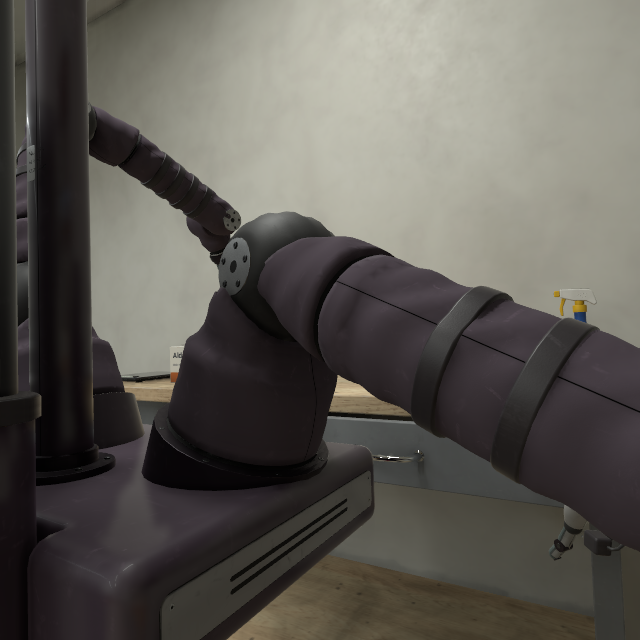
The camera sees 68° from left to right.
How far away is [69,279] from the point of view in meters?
0.427

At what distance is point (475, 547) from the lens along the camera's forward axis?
58.53 inches

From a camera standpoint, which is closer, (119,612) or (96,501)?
(119,612)

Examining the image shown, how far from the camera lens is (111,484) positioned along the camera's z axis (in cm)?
39.2

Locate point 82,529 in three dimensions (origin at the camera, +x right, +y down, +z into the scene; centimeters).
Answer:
(-15.1, 13.3, 29.9)

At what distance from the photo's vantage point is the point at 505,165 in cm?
145.5

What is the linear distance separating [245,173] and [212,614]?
1884mm

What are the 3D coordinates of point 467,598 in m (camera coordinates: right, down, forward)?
(0.430, 0.811, 1.374)

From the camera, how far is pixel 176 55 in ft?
7.198

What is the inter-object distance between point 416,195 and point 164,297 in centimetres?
126.4

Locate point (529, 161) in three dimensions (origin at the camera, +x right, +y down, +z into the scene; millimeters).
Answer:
(631, -477, 1421)

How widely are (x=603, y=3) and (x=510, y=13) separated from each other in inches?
9.89

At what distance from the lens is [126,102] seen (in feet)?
7.781

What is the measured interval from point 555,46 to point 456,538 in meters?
1.534

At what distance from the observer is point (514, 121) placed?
1444 mm

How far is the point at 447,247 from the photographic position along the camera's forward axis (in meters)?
1.543

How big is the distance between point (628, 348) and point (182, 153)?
2229mm

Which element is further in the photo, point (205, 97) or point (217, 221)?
point (205, 97)

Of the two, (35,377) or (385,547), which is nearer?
(35,377)

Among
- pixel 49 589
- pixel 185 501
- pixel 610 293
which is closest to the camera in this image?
pixel 49 589

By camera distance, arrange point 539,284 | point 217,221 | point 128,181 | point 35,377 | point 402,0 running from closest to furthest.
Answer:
point 35,377 < point 217,221 < point 539,284 < point 402,0 < point 128,181

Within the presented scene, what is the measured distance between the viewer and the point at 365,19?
170.3 centimetres

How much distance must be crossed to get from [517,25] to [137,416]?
1.568m
